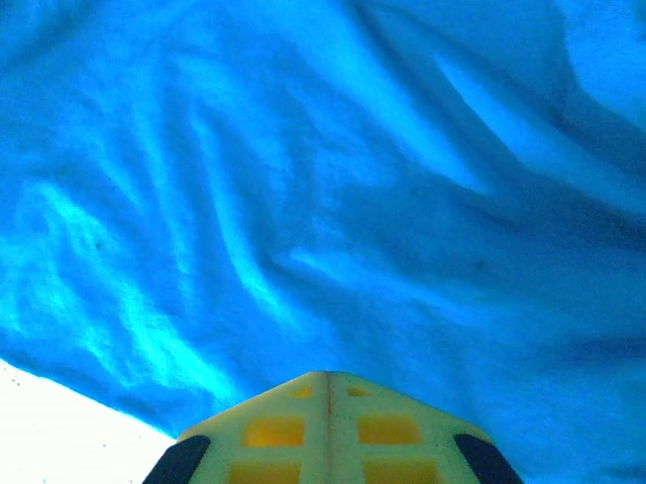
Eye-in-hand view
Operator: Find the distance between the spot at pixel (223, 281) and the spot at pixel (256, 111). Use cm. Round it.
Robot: 8
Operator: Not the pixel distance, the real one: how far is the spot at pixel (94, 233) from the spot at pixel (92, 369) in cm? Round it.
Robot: 7
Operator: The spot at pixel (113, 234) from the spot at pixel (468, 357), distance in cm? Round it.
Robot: 18
